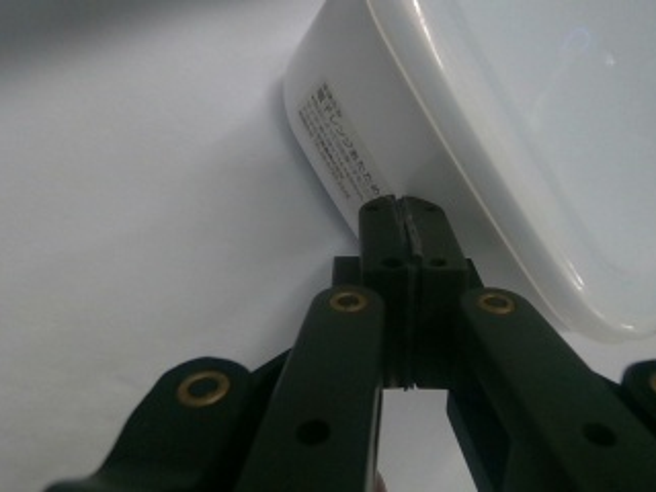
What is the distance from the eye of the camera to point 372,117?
0.095m

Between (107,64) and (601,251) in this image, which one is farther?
(107,64)

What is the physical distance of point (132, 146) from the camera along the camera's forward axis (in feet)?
0.374

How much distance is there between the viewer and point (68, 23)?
11.4 centimetres

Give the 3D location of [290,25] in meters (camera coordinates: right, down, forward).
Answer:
(-0.012, -0.071, 0.144)

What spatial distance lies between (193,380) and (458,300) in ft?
0.144

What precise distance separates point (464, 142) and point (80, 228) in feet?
0.281

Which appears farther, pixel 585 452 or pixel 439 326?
pixel 439 326

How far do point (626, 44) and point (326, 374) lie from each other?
0.379ft

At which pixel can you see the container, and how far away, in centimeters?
(548, 154), 8.5 centimeters

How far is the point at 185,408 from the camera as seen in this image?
58mm

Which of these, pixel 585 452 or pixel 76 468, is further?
pixel 76 468

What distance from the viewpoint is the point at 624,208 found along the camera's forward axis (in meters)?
0.091

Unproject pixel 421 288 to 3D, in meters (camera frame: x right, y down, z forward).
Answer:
(0.017, 0.008, 0.079)

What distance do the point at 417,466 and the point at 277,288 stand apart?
6.7cm

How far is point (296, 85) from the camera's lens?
109mm

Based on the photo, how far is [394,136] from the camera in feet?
0.307

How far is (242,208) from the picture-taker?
123mm
